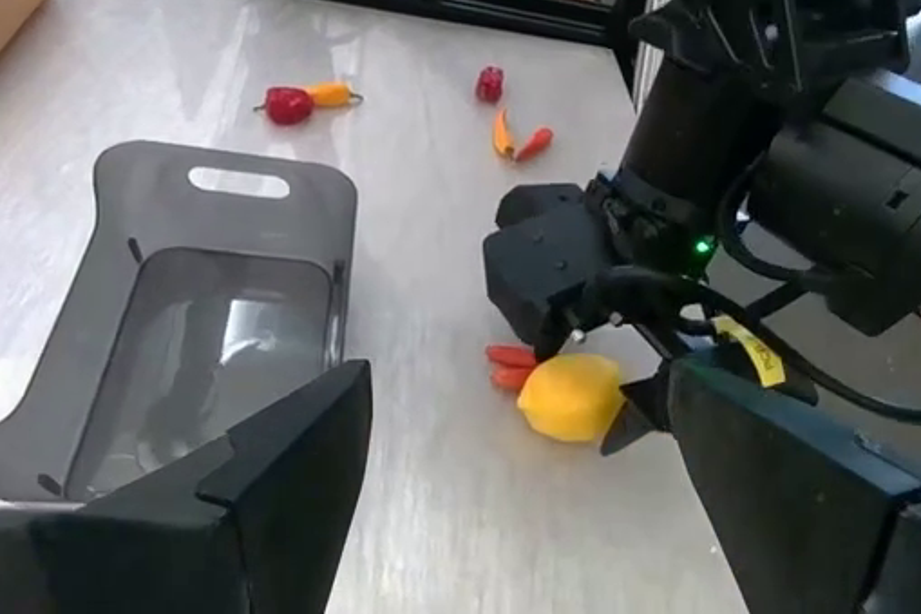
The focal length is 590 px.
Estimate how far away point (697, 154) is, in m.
0.236
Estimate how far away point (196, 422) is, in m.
0.320
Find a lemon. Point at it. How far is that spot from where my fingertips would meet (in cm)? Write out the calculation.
Where the fingertips would meet: pixel (522, 397), depth ≈ 11.0 cm
Lemon: pixel (569, 402), depth ≈ 33.2 cm
Ahead = object depth - fingertip depth = 33.2 - 11.0 = 22.2 cm
Right of the fingertips ≈ 4.7 cm
Down from the fingertips ≈ 4.2 cm
Straight-line distance = √(ahead² + right² + down²) = √(22.2² + 4.7² + 4.2²) = 23.1 cm
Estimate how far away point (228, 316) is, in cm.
36.0
